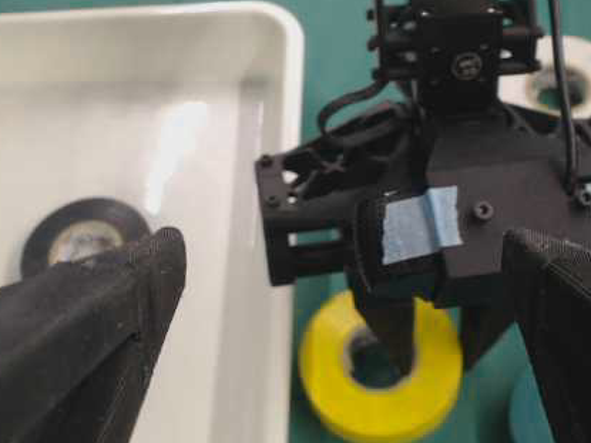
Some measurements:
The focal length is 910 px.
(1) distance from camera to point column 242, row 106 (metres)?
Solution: approximately 0.524 metres
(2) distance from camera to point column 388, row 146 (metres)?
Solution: approximately 0.321 metres
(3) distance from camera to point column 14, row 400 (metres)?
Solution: approximately 0.098 metres
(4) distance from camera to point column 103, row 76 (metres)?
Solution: approximately 0.541 metres
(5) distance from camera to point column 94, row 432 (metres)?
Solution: approximately 0.133 metres
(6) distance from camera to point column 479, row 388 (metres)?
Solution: approximately 0.419 metres
